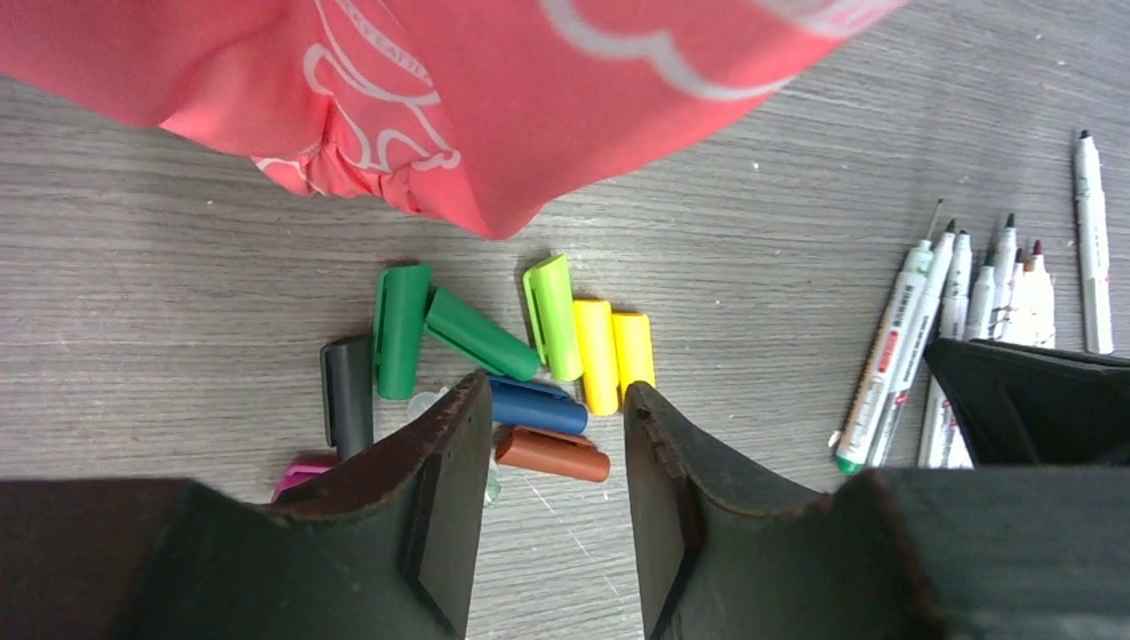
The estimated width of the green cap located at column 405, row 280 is 15 millimeters.
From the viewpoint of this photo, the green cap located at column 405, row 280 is 167 millimeters away.
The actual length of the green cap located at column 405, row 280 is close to 40 millimeters.
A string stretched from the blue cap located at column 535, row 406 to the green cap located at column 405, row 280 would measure 59 millimeters.
